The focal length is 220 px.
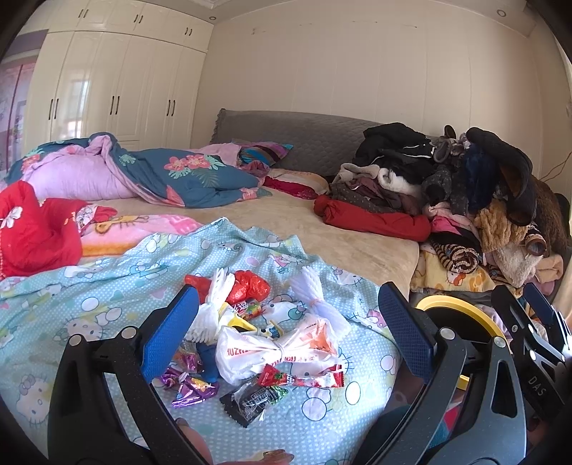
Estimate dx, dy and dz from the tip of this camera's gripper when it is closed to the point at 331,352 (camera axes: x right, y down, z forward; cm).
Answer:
(5.9, 12.6, 11.7)

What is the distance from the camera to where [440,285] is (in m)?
0.750

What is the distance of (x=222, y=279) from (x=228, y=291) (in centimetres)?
2.2

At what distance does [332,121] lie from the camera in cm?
159.1

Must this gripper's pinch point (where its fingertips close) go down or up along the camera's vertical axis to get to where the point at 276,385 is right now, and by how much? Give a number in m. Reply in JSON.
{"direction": "down", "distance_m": 0.147}

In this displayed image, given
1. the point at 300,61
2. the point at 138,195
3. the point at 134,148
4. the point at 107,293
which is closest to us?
the point at 107,293

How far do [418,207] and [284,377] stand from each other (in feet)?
3.283

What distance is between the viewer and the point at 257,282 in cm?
37.9

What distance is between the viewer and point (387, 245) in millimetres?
762

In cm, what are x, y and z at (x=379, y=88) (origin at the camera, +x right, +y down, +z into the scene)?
(77.4, -115.1, 143.5)

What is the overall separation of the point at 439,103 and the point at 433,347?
1.915 m

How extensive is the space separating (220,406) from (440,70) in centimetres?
218.5

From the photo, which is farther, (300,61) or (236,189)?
(300,61)

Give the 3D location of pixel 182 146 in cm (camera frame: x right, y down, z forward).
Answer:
(-145.3, -114.4, 270.7)

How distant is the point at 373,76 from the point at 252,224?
165.0 cm

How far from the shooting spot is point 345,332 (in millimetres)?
292

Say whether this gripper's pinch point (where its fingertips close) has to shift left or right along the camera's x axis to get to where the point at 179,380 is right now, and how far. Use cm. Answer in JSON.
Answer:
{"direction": "left", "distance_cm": 11.7}

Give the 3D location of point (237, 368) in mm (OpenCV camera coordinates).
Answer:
(-50, 146, 191)

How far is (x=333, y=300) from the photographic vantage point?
38.3cm

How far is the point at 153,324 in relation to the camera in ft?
0.227

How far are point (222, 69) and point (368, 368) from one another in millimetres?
3136

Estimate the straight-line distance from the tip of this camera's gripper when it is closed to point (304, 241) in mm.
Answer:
582

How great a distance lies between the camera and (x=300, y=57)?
5.569 feet

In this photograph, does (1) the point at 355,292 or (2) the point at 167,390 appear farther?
(1) the point at 355,292

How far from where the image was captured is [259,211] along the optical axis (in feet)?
3.107

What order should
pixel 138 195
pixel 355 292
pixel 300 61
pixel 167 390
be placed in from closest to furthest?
pixel 167 390 → pixel 355 292 → pixel 138 195 → pixel 300 61

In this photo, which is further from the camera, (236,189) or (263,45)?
(263,45)
